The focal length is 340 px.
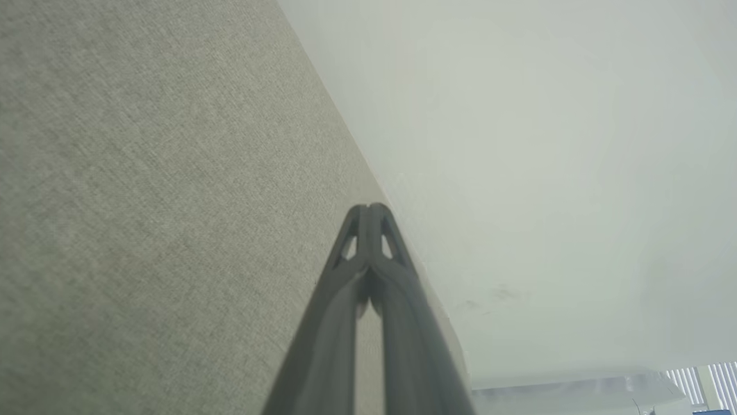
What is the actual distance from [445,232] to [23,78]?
728mm

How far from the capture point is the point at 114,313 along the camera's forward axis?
0.139m

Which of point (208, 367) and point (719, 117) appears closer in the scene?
point (208, 367)

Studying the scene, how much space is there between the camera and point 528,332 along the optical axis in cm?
96.7

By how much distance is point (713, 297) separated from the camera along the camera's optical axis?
2.616ft

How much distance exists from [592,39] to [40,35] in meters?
0.642

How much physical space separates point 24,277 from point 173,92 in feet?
0.379

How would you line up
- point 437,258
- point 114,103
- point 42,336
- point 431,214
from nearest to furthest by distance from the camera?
point 42,336 < point 114,103 < point 431,214 < point 437,258

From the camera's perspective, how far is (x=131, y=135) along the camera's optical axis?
0.529 feet

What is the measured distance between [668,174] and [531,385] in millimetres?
835

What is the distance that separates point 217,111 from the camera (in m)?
0.216

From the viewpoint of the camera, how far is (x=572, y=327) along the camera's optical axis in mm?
935

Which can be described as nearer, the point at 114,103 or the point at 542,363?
the point at 114,103

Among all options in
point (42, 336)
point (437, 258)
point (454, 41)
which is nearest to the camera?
point (42, 336)

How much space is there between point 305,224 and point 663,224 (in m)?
0.815

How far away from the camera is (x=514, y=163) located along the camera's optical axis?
0.650 m

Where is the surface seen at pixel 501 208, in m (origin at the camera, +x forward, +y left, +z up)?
(0.722, -0.286, -0.002)

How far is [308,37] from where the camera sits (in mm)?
545

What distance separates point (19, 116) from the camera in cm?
12.3

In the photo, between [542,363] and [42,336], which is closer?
[42,336]

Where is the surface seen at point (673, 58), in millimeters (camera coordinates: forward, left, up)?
(503, -494, 240)

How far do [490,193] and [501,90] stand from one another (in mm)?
219

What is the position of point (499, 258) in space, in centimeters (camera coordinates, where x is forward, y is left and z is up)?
(81.0, -31.4, -12.2)
